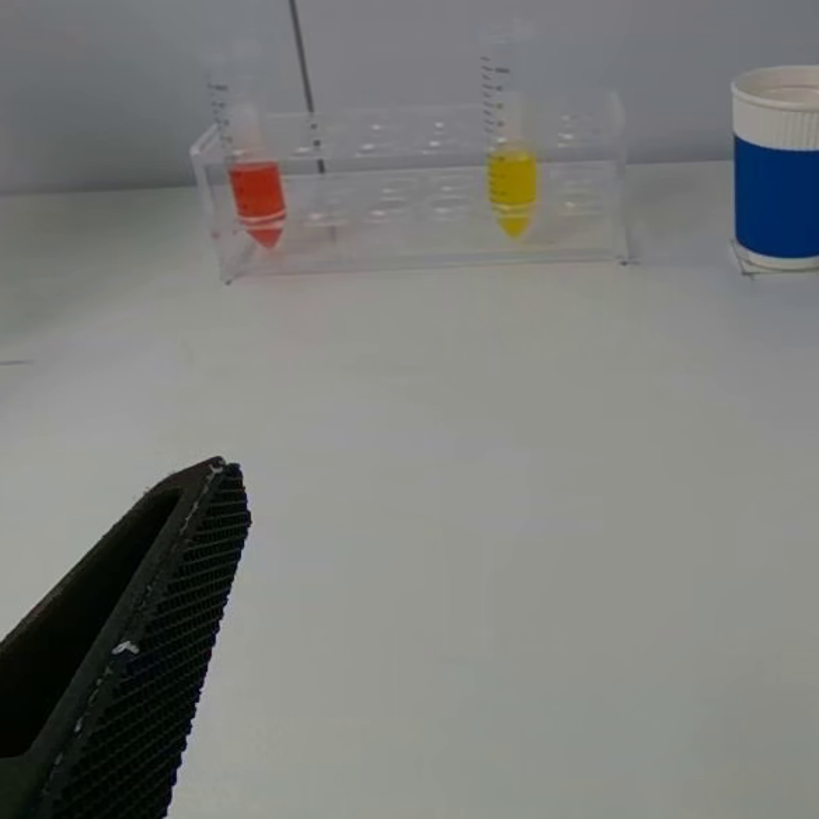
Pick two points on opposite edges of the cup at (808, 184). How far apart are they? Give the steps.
Physical span ≈ 10.8 cm
Edge pixels: (808, 66), (808, 268)
Span in the image = 268 - 66 = 202 px
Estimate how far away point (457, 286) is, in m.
0.505
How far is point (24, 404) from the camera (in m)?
0.429
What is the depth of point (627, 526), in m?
0.337
